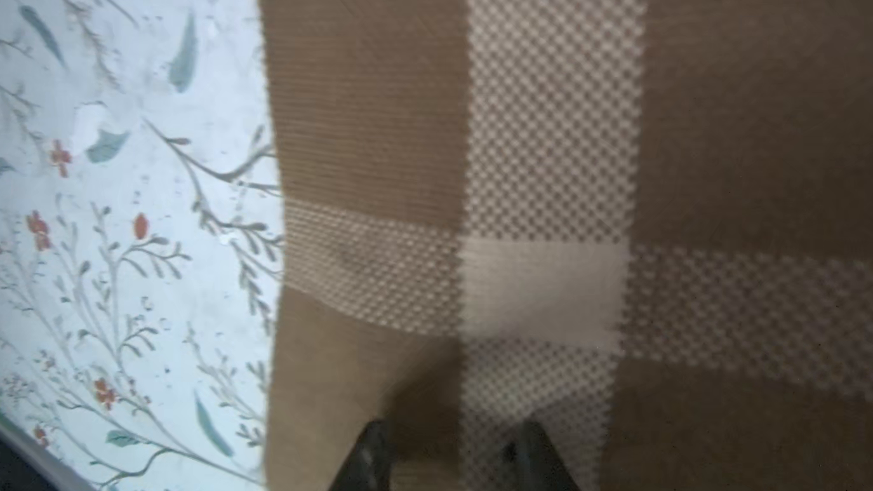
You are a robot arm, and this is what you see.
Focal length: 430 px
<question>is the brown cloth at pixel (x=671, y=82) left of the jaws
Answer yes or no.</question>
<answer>no</answer>
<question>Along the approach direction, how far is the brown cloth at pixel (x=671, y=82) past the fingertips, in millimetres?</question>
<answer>14 millimetres</answer>
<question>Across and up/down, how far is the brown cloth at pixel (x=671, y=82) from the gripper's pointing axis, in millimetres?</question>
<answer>right: 38 millimetres, up: 72 millimetres</answer>
